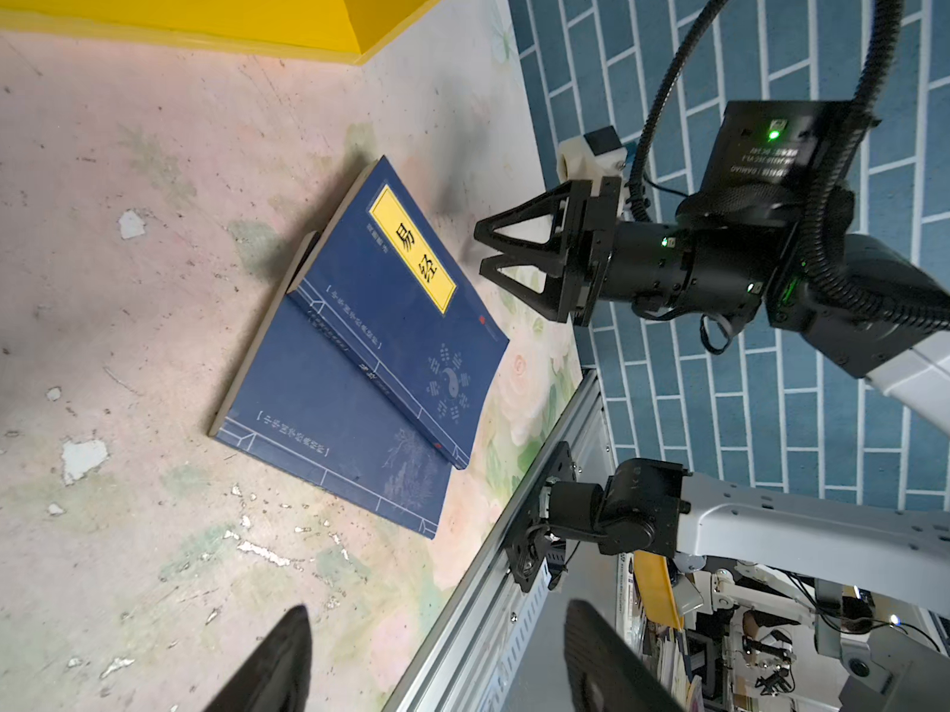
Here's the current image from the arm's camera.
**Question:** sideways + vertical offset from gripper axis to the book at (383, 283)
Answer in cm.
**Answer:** left: 3.3 / up: 2.7

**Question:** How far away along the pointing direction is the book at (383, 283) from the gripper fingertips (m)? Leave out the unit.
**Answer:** 0.207

